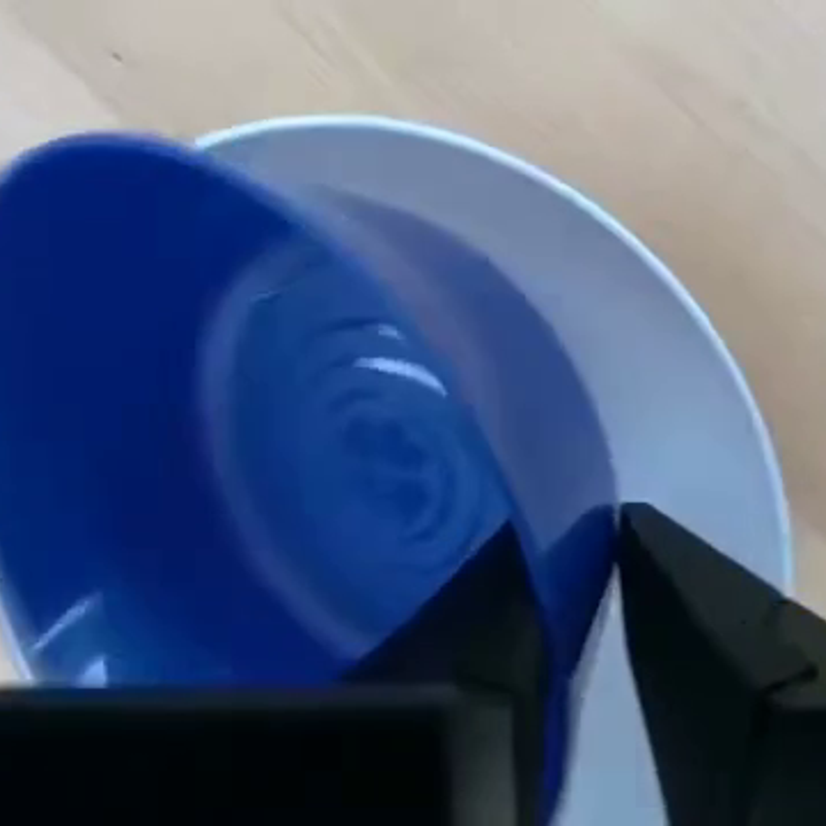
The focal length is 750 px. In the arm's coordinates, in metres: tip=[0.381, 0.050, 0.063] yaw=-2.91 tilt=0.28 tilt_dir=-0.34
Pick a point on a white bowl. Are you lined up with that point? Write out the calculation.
White bowl: at (712, 437)
Where the gripper would land: (639, 430)
Offset right in the picture ~ 0.017 m
Offset up in the picture ~ -0.001 m
Picture right, in the arm's axes = (cos(yaw), sin(yaw)) = (cos(-2.91), sin(-2.91)) = (-0.973, -0.230)
Picture up, in the arm's axes = (-sin(yaw), cos(yaw)) = (0.230, -0.973)
Move = offset right * picture right + offset up * picture up = 0.017 * (-0.973, -0.230) + (-0.001) * (0.230, -0.973) = (-0.017, -0.003) m
New position = tip + move = (0.381, 0.050) + (-0.017, -0.003) = (0.364, 0.047) m
Distance to move = sqrt((-0.017)**2 + (-0.003)**2) = 0.017 m
Lined up (within 0.02 m)? 0.017 < 0.02, so yes
